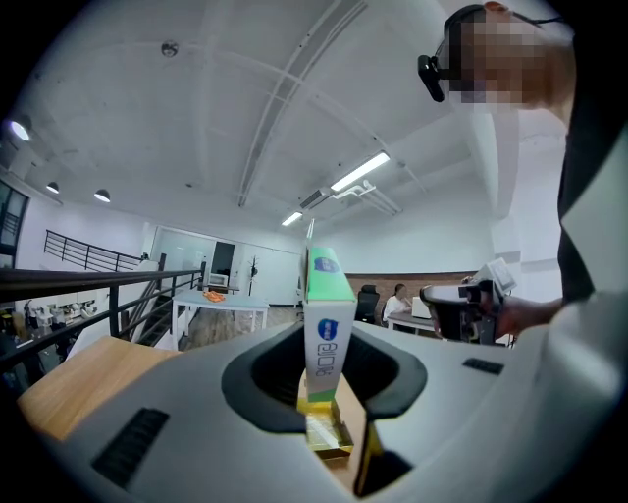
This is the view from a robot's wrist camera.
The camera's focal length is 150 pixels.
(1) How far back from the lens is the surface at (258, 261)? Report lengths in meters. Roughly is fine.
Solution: 5.08m
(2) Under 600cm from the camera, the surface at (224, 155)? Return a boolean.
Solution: True
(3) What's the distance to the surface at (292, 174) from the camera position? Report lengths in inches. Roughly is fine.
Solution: 125in
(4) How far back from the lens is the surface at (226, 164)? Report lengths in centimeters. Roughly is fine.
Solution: 291cm
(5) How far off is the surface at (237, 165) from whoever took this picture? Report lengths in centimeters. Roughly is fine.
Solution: 297cm
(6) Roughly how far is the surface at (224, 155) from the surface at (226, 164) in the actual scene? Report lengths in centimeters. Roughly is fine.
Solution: 31cm
